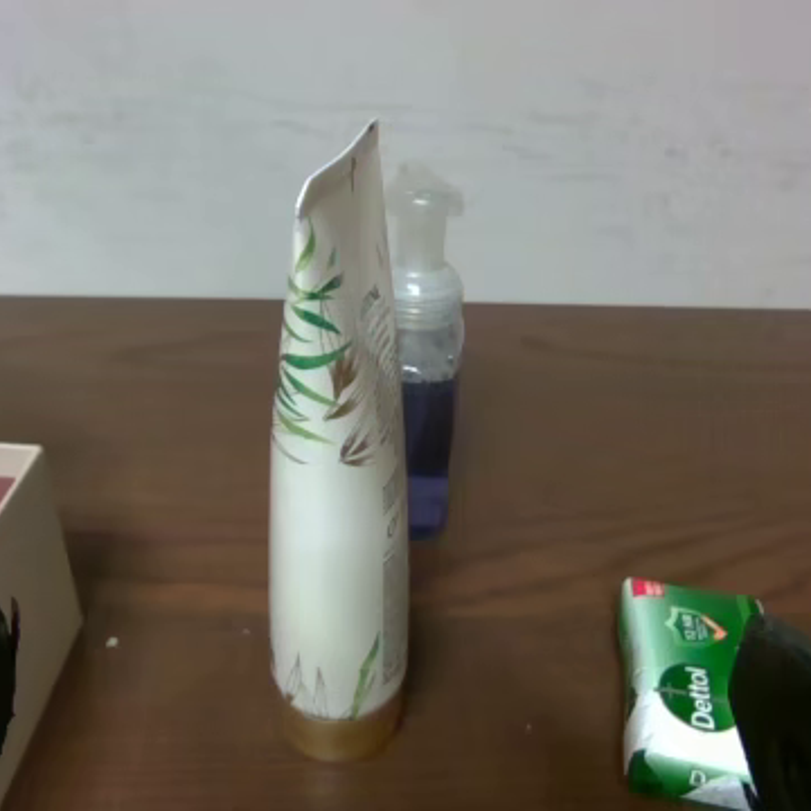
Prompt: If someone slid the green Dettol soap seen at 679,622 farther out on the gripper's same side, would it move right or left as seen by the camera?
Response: Right.

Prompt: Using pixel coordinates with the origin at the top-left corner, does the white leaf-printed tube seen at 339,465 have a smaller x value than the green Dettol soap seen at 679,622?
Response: Yes.

